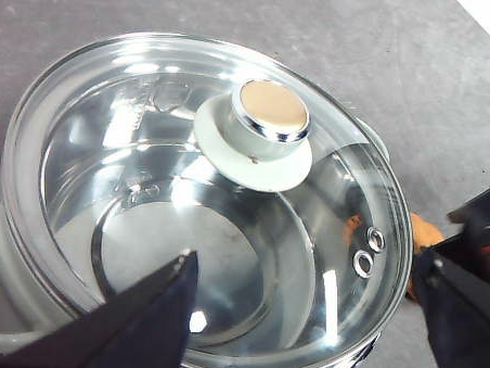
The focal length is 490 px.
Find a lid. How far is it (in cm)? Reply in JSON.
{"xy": [155, 146], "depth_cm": 36.1}
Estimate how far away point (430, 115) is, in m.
0.727
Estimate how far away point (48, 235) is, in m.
0.228
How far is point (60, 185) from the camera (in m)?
0.283
